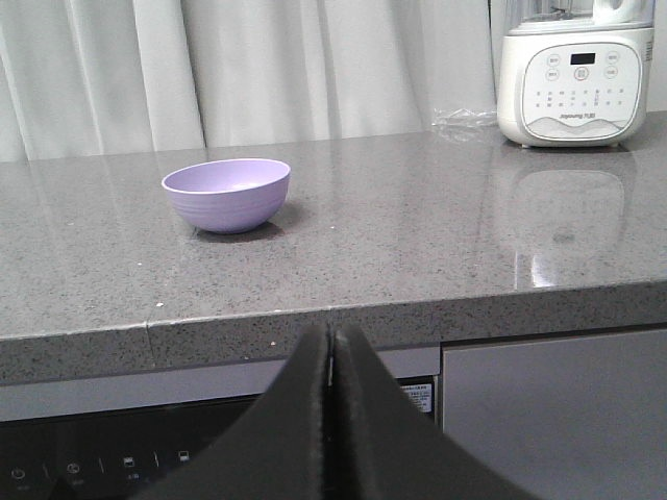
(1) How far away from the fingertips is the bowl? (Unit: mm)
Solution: 388
